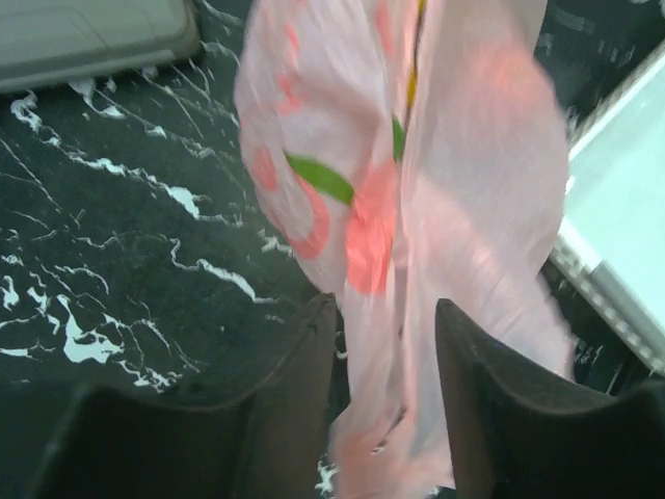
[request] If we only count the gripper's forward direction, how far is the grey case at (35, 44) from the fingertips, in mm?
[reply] 192mm
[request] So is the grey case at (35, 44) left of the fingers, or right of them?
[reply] left
